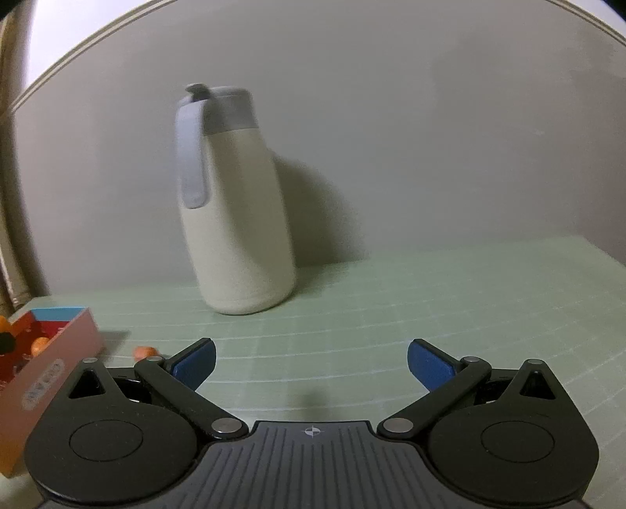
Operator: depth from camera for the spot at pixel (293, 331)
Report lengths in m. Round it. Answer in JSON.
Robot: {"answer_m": 0.30}
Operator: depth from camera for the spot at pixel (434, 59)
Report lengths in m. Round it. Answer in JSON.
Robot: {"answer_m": 0.34}
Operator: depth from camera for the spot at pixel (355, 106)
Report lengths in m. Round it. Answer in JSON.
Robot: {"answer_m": 0.39}
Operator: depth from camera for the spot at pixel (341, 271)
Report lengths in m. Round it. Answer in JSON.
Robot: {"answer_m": 0.43}
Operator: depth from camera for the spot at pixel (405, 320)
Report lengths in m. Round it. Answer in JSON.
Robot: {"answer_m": 0.29}
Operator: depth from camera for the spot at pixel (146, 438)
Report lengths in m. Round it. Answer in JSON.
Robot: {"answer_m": 0.05}
